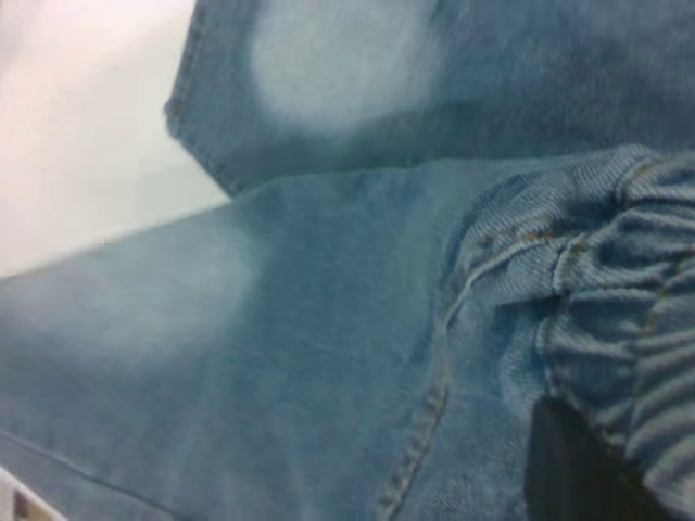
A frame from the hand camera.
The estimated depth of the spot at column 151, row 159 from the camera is 22 inches.
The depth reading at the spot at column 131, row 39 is 24 inches.
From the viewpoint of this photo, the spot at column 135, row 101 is 23 inches away.
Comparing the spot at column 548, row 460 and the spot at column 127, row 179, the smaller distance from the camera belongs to the spot at column 548, row 460.
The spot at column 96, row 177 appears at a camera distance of 25 inches.
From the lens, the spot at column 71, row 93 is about 27 inches away.
